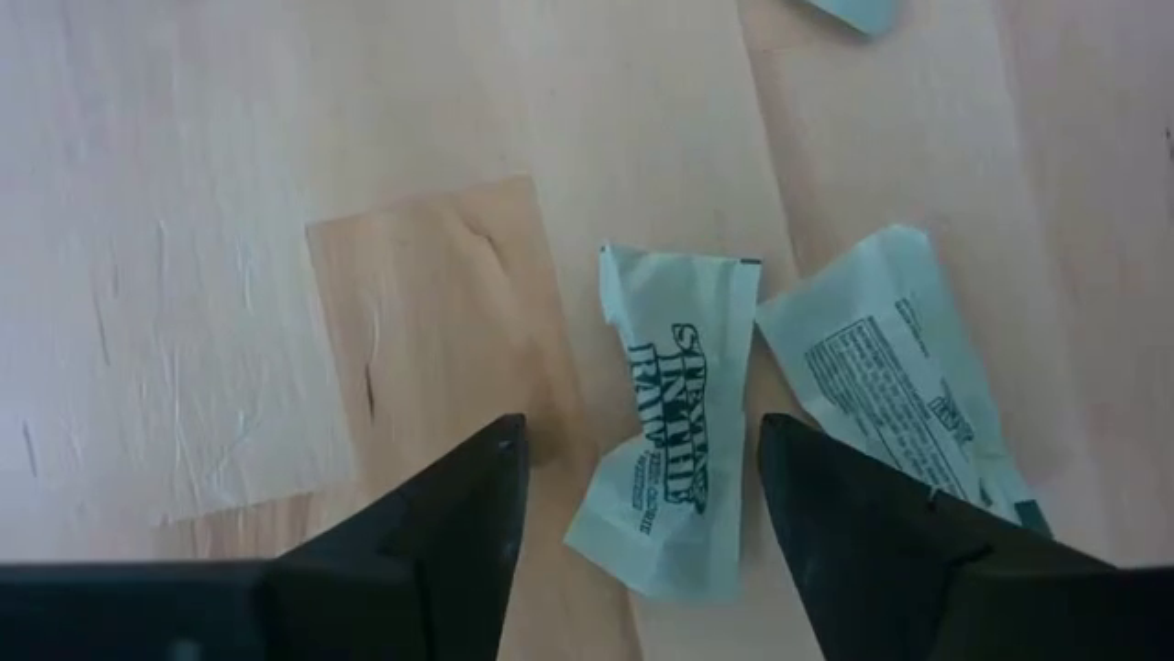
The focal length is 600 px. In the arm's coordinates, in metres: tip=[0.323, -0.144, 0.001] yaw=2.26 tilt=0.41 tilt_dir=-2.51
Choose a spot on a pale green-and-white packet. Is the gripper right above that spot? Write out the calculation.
Pale green-and-white packet: pixel (653, 531)
Going straight down, the gripper lands at: (646, 439)
Offset right in the picture ≈ 0.000 m
Offset up in the picture ≈ -0.016 m
Picture right, in the arm's axes = (cos(yaw), sin(yaw)) = (cos(2.26), sin(2.26)) = (-0.636, 0.772)
Picture up, in the arm's axes = (-sin(yaw), cos(yaw)) = (-0.772, -0.636)
Move = offset right × picture right + offset up × picture up = 0.000 × (-0.636, 0.772) + (-0.016) × (-0.772, -0.636) = (0.012, 0.010) m
Goal = tip + move = (0.323, -0.144) + (0.012, 0.010) = (0.335, -0.134) m
Length of the move = √(0.012² + 0.010²) = 0.016 m
Lined up (within 0.02 m)? 0.016 < 0.02, so yes
